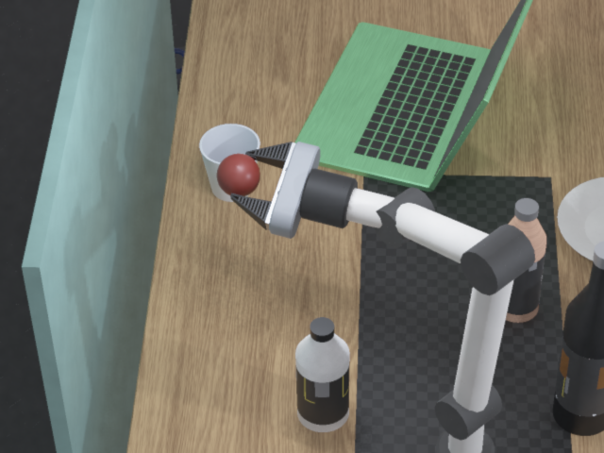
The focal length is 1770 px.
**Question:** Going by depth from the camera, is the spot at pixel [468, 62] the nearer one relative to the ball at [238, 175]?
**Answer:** Nope

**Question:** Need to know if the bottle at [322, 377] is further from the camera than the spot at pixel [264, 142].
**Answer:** Nope

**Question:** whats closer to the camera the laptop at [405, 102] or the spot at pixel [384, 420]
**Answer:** The spot at pixel [384, 420]

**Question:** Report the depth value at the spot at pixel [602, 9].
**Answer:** Around 2.85 m

